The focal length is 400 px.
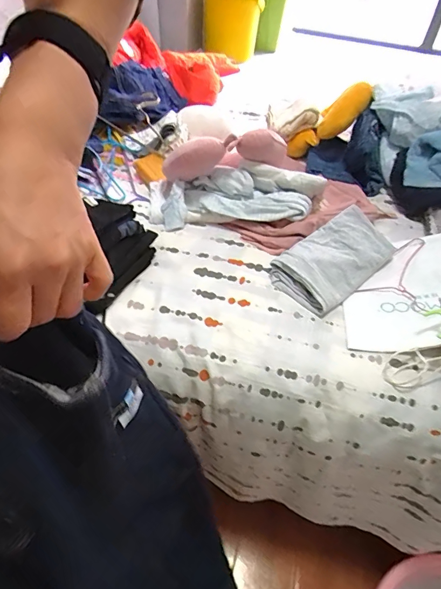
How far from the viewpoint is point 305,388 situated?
2.221ft

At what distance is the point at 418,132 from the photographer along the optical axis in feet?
3.54

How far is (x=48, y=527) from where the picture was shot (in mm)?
305

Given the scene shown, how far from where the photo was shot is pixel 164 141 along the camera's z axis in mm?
1141

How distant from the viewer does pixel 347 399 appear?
2.209 feet

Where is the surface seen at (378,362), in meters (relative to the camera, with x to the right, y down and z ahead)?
(0.280, 0.121, 0.706)

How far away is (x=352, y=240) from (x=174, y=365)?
1.518 ft

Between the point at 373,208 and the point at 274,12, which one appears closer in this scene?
the point at 373,208

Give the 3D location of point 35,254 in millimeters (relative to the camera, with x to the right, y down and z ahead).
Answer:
(-101, -22, 221)

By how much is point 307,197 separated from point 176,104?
696 millimetres

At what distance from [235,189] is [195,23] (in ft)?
4.85

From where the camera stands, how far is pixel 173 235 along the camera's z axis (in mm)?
942

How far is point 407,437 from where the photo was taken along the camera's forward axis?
2.175 ft

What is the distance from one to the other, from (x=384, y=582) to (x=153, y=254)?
0.88 meters

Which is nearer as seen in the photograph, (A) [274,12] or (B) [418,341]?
(B) [418,341]

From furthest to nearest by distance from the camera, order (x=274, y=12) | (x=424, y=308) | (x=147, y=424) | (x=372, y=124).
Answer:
(x=274, y=12) → (x=372, y=124) → (x=424, y=308) → (x=147, y=424)

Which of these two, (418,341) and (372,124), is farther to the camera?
(372,124)

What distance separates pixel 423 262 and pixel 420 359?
0.30 metres

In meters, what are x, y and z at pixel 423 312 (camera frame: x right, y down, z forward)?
(0.400, 0.034, 0.785)

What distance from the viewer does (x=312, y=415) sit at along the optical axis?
68.0cm

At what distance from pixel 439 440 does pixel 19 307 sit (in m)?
0.68

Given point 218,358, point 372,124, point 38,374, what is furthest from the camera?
point 372,124

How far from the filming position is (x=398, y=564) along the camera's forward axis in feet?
2.91
